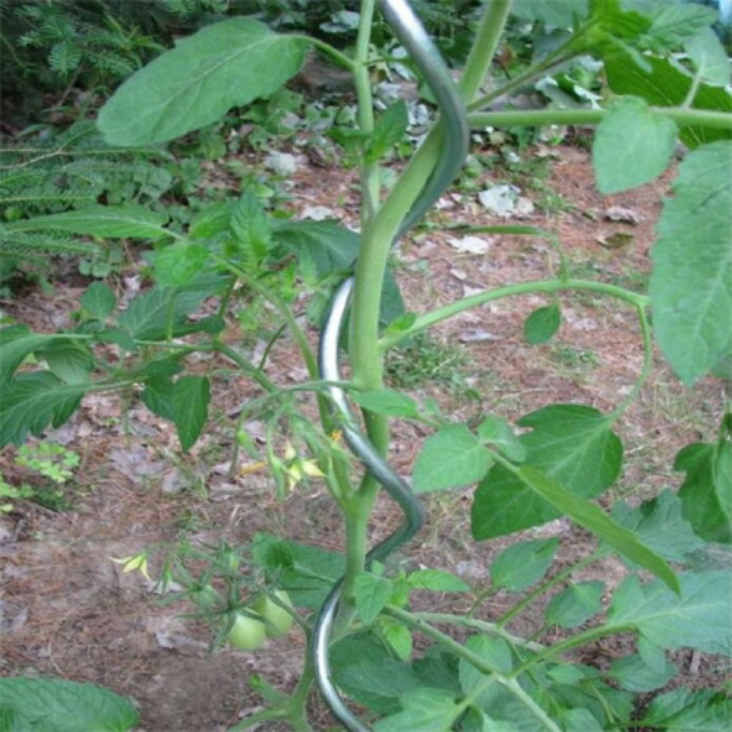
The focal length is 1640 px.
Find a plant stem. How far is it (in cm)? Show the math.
Pixel: (511, 292)
Opposite edges: (382, 338), (643, 294)
Size in pixels = sqrt((643 - 382)**2 + (338 - 294)**2) = 265 px
Real size ~ 11.3 cm
Depth = focal length * real size / size in pixels = 1640 * 11.3 / 265 = 69.9 cm
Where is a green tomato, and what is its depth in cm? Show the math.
Pixel: (275, 614)
Opposite edges: (265, 595), (280, 634)
Size in pixels = sqrt((280 - 265)**2 + (634 - 595)**2) = 42 px
Real size ~ 2.2 cm
Depth = focal length * real size / size in pixels = 1640 * 2.2 / 42 = 85.9 cm
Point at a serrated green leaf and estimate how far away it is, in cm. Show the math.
Pixel: (201, 82)
Opposite edges: (101, 129), (300, 38)
Size in pixels = sqrt((300 - 101)**2 + (129 - 38)**2) = 219 px
Real size ~ 8.5 cm
Depth = focal length * real size / size in pixels = 1640 * 8.5 / 219 = 63.7 cm
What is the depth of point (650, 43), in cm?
59.1
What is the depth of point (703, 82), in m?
0.61
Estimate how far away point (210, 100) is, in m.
0.63
